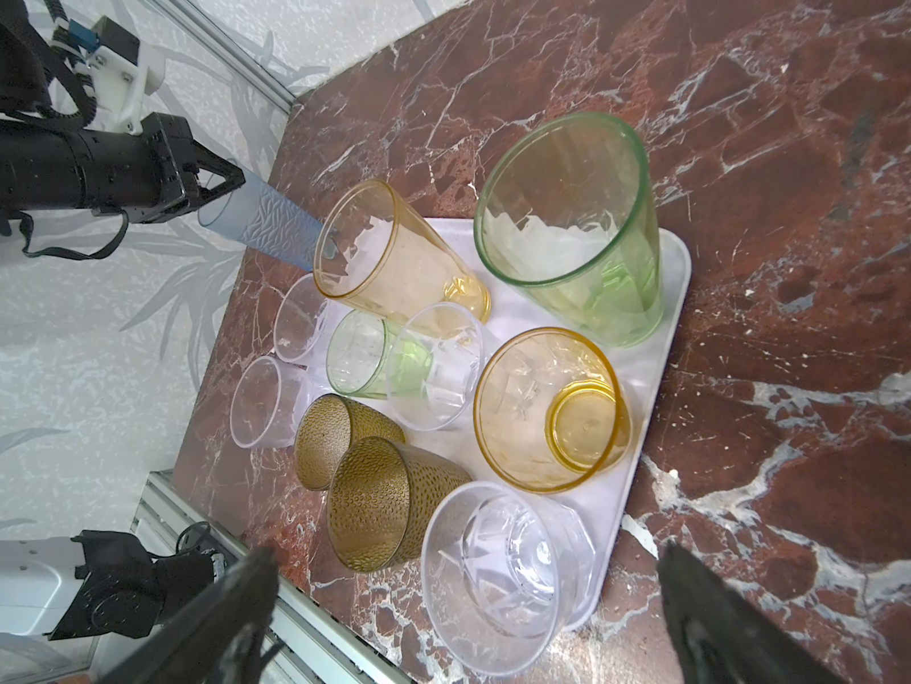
Input: please estimate depth for the tray at <598, 500>
Tell me briefly.
Output: About 26.0 cm from the camera.
Input: Which way should I jog the tool to line it up with the tray at <598, 500>, left or right? Tell me briefly.
Output: Right!
